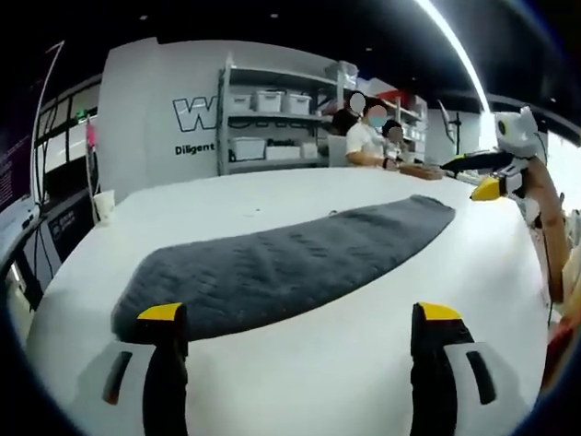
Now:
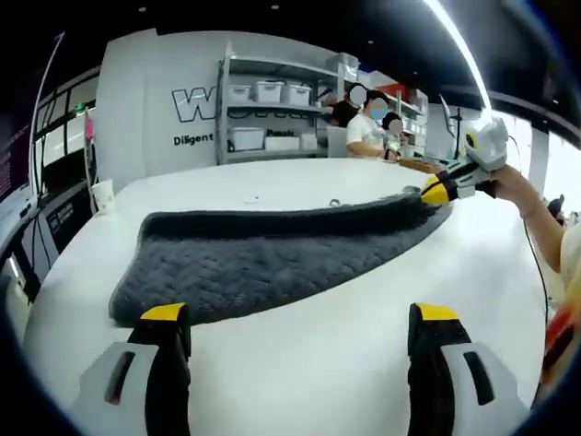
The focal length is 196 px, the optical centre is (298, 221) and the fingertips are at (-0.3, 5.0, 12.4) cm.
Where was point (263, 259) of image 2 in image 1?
[263, 274]
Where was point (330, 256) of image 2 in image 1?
[329, 270]
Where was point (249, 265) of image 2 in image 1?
[249, 281]
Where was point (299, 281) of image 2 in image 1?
[299, 296]
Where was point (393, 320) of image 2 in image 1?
[394, 329]
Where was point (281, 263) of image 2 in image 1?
[281, 278]
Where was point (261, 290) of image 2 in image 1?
[261, 305]
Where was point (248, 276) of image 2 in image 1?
[248, 292]
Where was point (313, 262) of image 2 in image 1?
[313, 276]
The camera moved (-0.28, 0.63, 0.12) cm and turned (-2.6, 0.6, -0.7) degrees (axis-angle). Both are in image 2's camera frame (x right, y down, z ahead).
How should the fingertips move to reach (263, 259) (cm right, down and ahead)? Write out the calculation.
Same point in image 1: (263, 274)
Lens distortion: small
With the camera's turn undone = (263, 274) rotated by (2.6, -0.6, 0.7) degrees = (261, 264)
Shift in y = 264 − 259 = 5 px, too small to triangulate
Estimated depth ≈ 21.7 cm
Right of the camera ≈ -4.0 cm
Down from the camera ≈ 4.3 cm
From the fingertips = (right, down, depth) − fingertips = (-4.0, 4.3, 21.7) − (-0.3, 5.0, 12.4) = (-3.7, -0.7, 9.3) cm
Between the fingers? no
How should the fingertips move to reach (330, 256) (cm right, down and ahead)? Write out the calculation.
Same point in image 1: (329, 270)
Lens distortion: small
With the camera's turn undone = (329, 270) rotated by (2.6, -0.6, 0.7) degrees = (326, 261)
Shift in y = 261 − 256 = 5 px, too small to triangulate
Estimated depth ≈ 22.5 cm
Right of the camera = (x − centre x) × depth / focal length = (330 − 298) × 22.5 / 196 = 3.7 cm
Down from the camera = (y − centre y) × depth / focal length = (256 − 221) × 22.5 / 196 = 4.0 cm
From the fingertips = (right, down, depth) − fingertips = (3.7, 4.0, 22.5) − (-0.3, 5.0, 12.4) = (4.0, -1.0, 10.1) cm
Between the fingers? no
